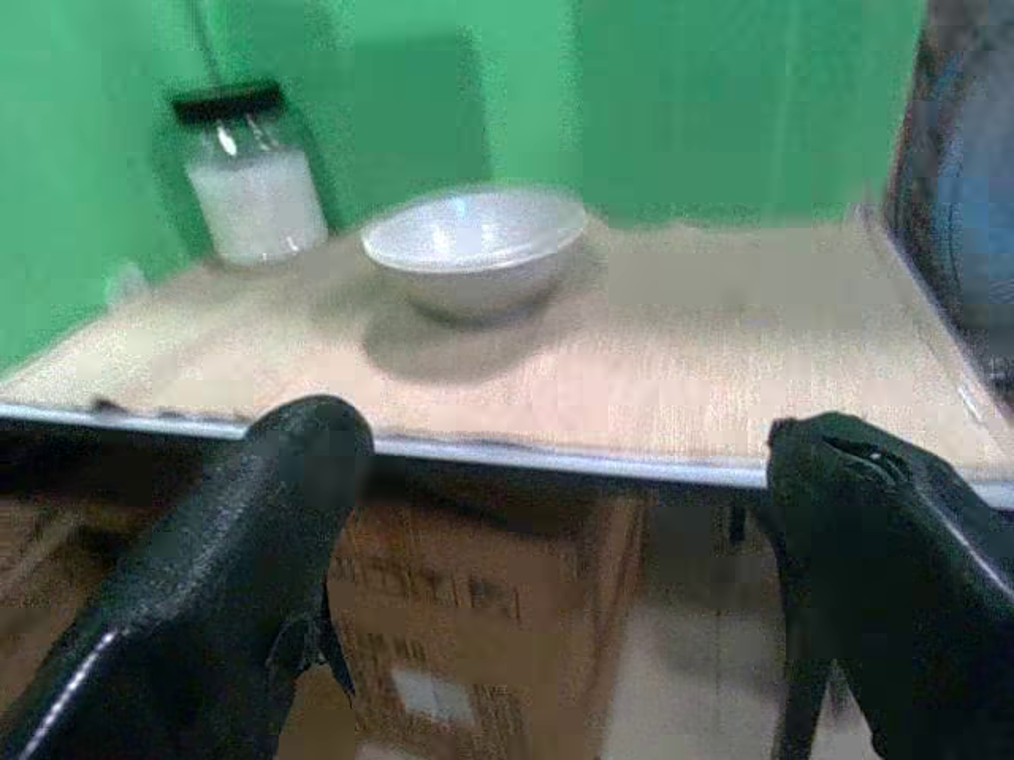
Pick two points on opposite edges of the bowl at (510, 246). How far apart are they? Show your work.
Actual size: about 13.4 cm
Edges: (389, 274), (584, 230)
Apparent size = sqrt((584 - 389)^2 + (274 - 230)^2) = 200 px
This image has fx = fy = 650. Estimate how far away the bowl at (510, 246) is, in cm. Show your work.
Depth = focal length * actual size / apparent size = 650 * 13.4 / 200 = 43.5 cm
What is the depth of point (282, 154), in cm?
59.0
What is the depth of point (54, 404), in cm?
43.6
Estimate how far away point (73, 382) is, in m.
0.459
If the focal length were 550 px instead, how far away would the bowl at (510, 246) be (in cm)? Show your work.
Depth = focal length * actual size / apparent size = 550 * 13.4 / 200 = 36.9 cm
